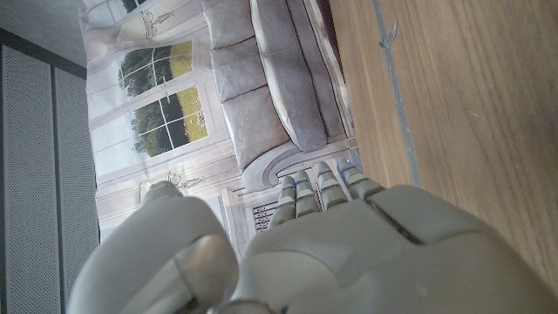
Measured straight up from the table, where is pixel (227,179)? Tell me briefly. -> It's 37.4 cm up.
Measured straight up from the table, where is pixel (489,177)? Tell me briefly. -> It's 0.0 cm up.
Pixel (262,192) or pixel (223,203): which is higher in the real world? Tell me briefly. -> Pixel (223,203) is higher.
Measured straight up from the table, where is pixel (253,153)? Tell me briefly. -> It's 28.3 cm up.
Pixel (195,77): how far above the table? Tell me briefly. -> It's 43.0 cm up.
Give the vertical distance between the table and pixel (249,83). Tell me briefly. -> Its height is 26.3 cm.
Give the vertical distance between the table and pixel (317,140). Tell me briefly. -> It's 10.0 cm up.
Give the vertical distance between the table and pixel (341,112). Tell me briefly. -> Its height is 2.3 cm.
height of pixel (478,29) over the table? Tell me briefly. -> Its height is 0.0 cm.
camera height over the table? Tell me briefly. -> It's 11.7 cm up.
